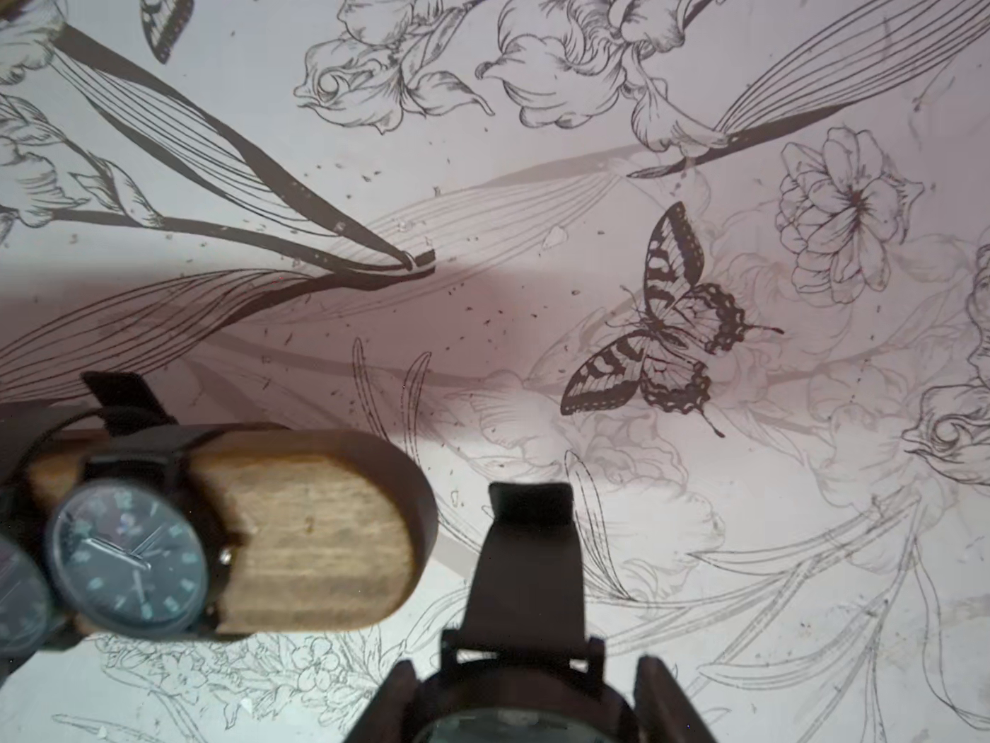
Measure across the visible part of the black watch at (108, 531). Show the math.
True size ≈ 4.1 cm
Edges: (45, 533), (223, 530)
Size in the image = √((223 - 45)² + (533 - 530)²) = 178 px
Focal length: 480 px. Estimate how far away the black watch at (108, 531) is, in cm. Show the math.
Depth = focal length × true size / size in the image = 480 × 4.1 / 178 = 11.1 cm
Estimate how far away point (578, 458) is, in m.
0.20
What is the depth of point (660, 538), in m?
0.20
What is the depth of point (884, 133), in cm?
18.9
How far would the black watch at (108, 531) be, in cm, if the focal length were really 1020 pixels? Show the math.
Depth = focal length × true size / size in the image = 1020 × 4.1 / 178 = 23.5 cm
